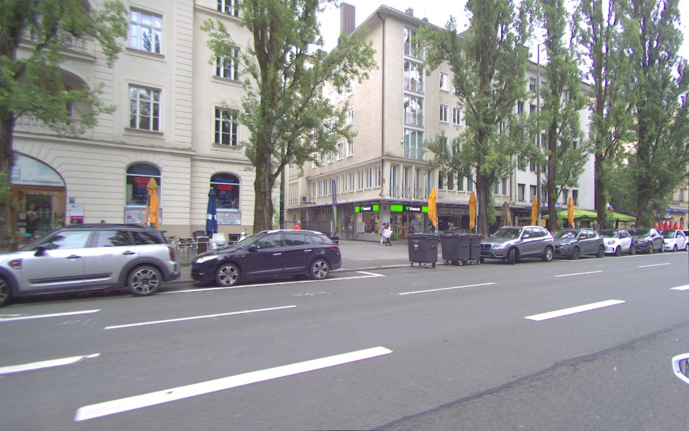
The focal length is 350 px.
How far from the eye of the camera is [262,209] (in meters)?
15.4

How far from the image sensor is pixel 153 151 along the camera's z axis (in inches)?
742

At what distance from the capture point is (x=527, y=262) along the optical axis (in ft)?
48.4

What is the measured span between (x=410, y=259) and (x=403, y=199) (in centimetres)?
1483

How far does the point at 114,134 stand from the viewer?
17980mm

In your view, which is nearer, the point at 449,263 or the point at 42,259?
the point at 42,259

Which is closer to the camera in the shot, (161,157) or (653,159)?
(161,157)

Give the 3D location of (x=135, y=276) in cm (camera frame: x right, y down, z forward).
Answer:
(-485, 129, 808)

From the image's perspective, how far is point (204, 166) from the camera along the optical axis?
21500 millimetres

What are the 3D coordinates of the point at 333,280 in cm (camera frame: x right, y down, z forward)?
(-37, 167, 986)

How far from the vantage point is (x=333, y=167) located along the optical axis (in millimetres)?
34247

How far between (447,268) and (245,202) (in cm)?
1441

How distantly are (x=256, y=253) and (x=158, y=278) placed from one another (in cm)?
247

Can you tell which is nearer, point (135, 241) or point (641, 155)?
point (135, 241)

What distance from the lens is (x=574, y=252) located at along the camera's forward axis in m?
17.9

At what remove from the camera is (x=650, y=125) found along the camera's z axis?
3222 cm

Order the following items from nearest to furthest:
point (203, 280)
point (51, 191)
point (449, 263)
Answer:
point (203, 280) → point (449, 263) → point (51, 191)

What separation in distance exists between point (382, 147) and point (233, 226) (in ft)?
42.7

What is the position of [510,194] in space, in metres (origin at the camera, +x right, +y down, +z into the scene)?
(16.74, -2.34, 36.30)

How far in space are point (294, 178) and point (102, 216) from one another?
24.8m

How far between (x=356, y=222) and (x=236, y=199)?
37.8 feet

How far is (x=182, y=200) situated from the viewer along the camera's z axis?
1958 centimetres

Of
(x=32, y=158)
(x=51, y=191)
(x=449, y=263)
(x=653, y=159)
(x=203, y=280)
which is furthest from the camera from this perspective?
(x=653, y=159)
